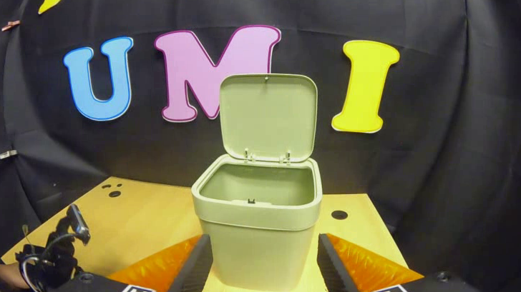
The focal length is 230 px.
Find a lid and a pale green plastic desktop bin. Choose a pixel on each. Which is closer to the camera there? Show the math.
Lid: at (267, 100), depth ≈ 42.5 cm
Pale green plastic desktop bin: at (257, 189), depth ≈ 50.9 cm
Comparison: 42.5 < 50.9
Closer: lid
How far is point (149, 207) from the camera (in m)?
0.662
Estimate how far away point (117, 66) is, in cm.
54.5
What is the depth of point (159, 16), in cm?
49.5
